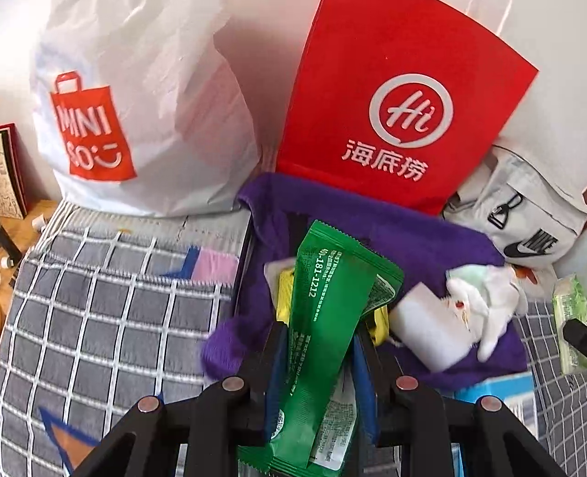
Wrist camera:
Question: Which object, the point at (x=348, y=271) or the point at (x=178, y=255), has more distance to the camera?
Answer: point at (x=178, y=255)

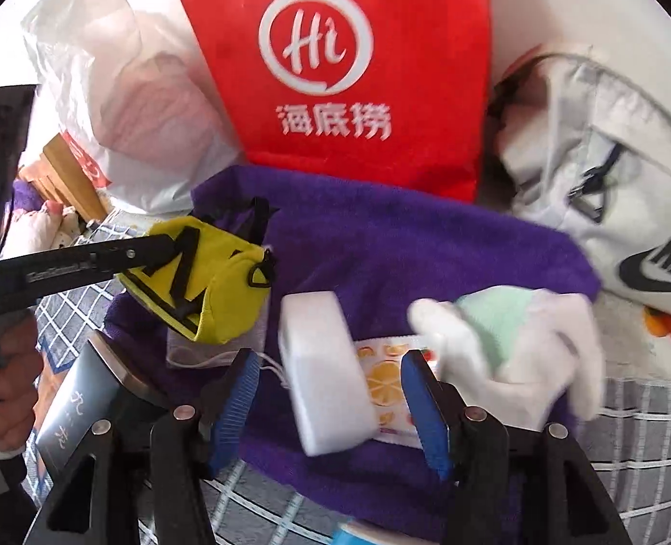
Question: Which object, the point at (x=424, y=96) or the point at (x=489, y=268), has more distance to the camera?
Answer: point at (x=489, y=268)

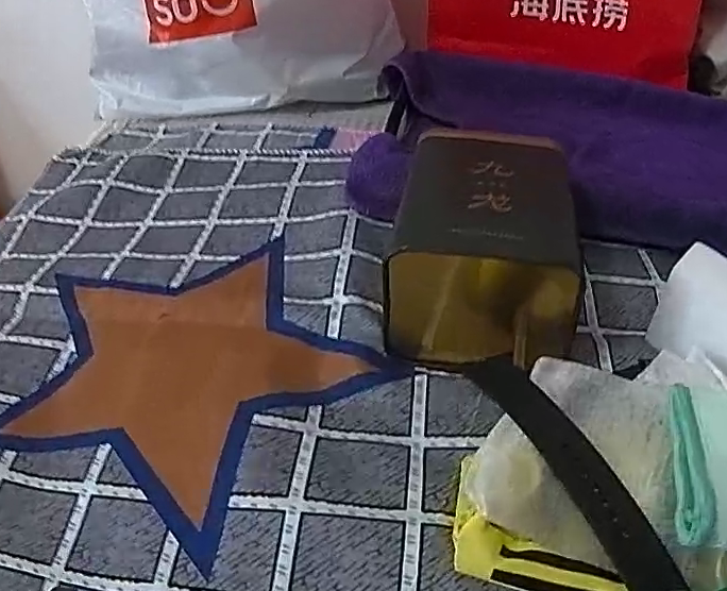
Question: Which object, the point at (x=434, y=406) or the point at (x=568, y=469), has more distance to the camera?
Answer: point at (x=434, y=406)

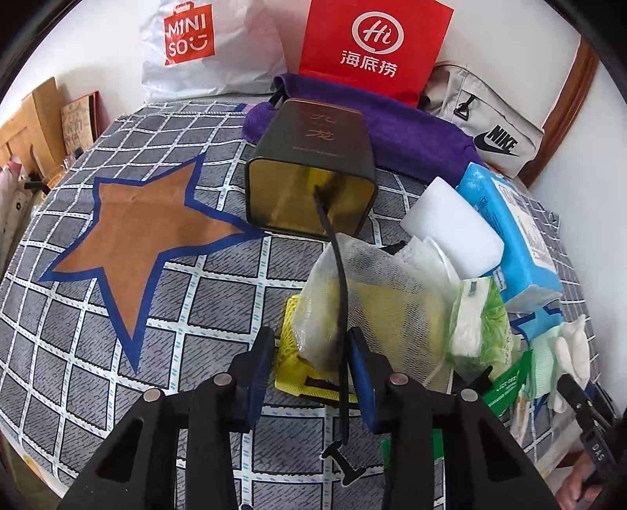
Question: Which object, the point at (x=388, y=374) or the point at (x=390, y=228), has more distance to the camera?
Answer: point at (x=390, y=228)

